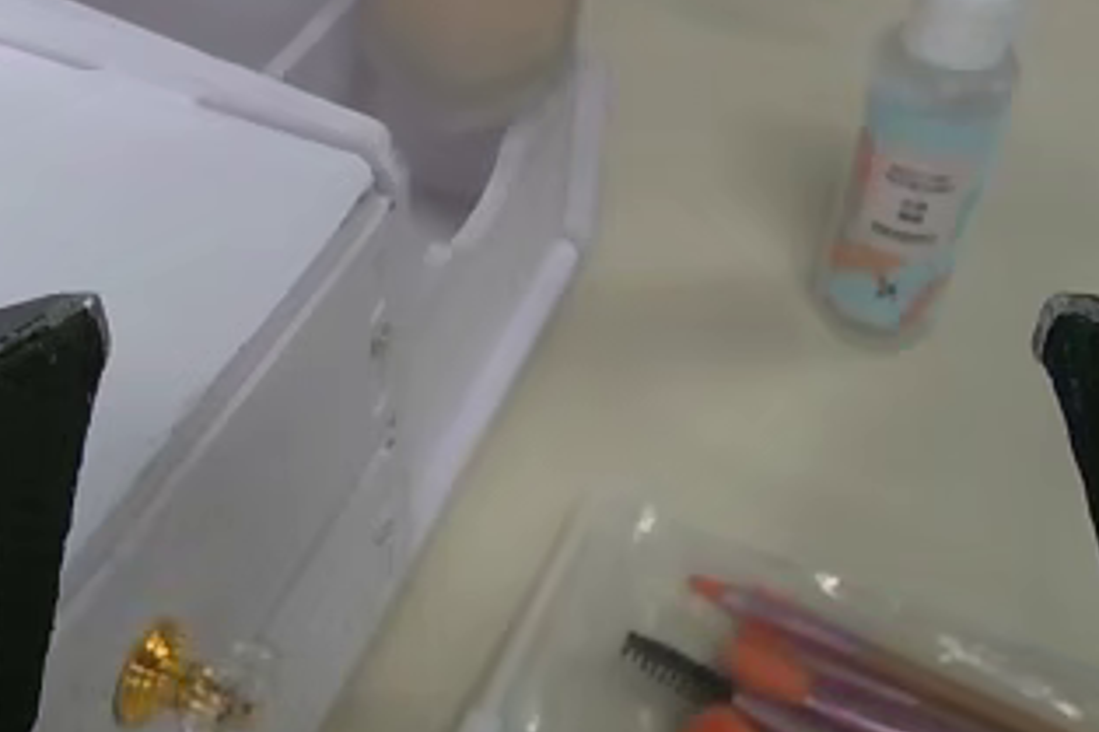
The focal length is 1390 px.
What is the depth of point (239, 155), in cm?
21.7
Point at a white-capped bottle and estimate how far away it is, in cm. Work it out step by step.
Position in the image: (946, 71)
Edges: (864, 121), (992, 159)
Size in pixels = √((992 − 864)² + (159 − 121)²) = 134 px
True size ≈ 3.0 cm
Depth = focal length × true size ÷ size in pixels = 1390 × 3.0 ÷ 134 = 31.1 cm
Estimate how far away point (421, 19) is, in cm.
29.0
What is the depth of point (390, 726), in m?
0.277
